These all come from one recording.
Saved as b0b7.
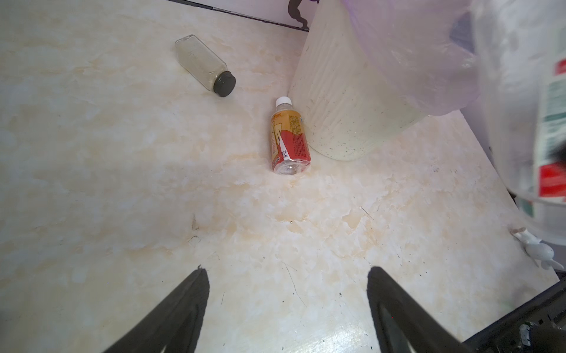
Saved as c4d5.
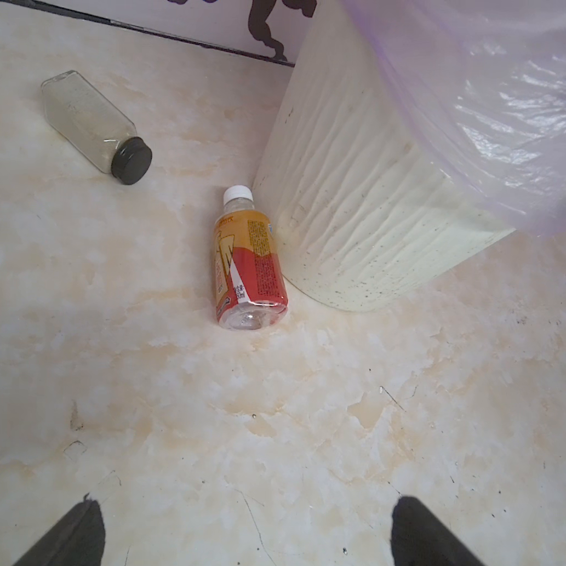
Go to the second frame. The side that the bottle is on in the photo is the left.
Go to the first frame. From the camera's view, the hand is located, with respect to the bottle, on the right.
